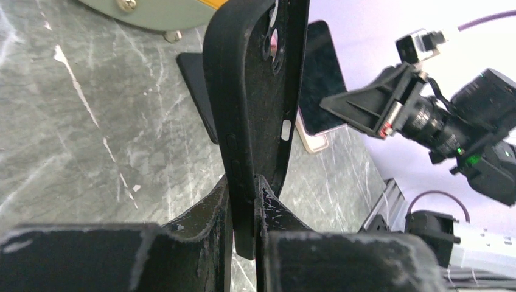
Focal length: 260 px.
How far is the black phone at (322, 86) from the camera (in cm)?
34.4
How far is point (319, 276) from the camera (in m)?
0.031
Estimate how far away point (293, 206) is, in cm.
43.1
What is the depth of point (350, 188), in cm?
57.5
